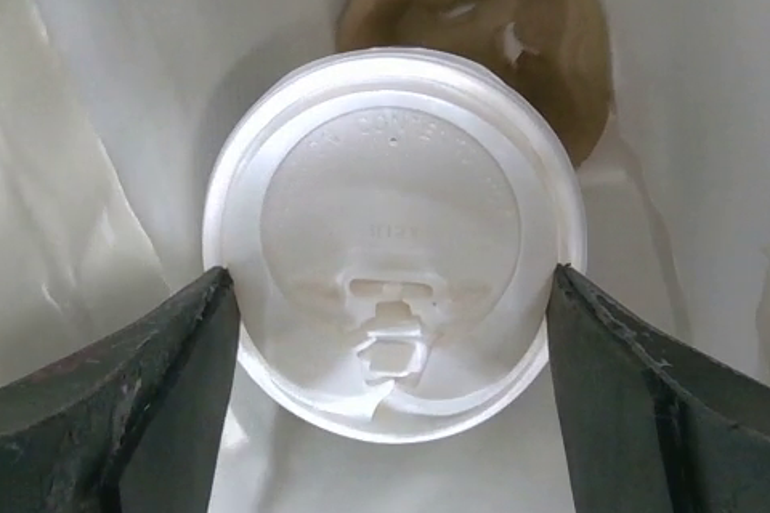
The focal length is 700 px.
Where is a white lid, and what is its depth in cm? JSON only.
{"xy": [392, 226], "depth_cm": 14.9}
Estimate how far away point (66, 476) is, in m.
0.069
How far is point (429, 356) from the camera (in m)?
0.156
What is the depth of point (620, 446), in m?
0.098
